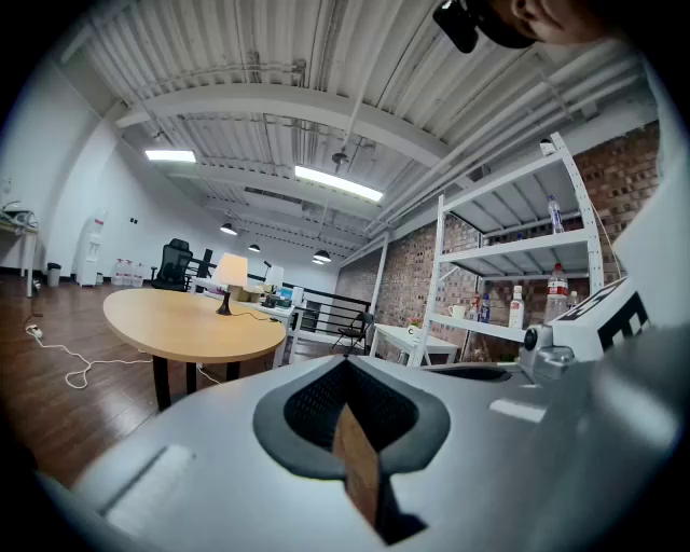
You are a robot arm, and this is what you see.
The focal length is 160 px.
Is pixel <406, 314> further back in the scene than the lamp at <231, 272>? Yes
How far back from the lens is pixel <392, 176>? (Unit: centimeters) 225.6 centimeters
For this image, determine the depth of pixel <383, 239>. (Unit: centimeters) 373.0 centimeters
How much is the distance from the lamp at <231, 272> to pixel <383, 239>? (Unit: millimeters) 3420 millimeters
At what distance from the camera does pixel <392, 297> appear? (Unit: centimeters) 278.5 centimeters
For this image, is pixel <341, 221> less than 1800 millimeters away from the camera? No
